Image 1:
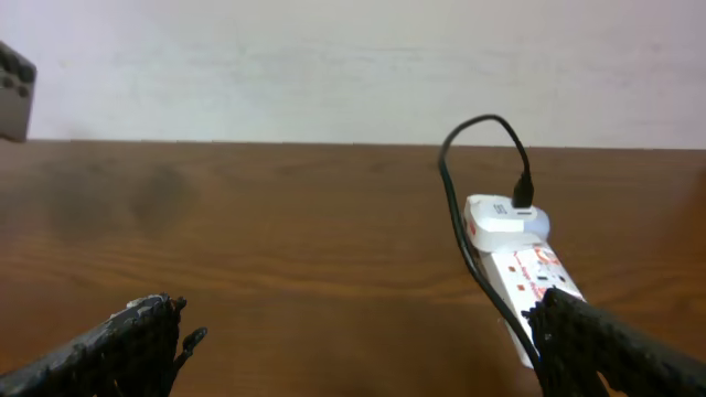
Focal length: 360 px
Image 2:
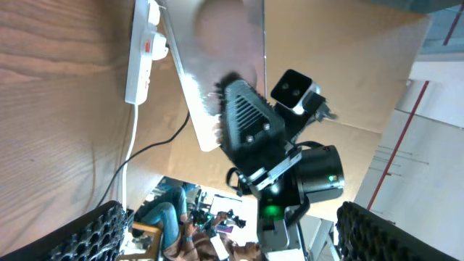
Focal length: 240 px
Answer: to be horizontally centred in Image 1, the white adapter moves left.
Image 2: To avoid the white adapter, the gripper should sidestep right.
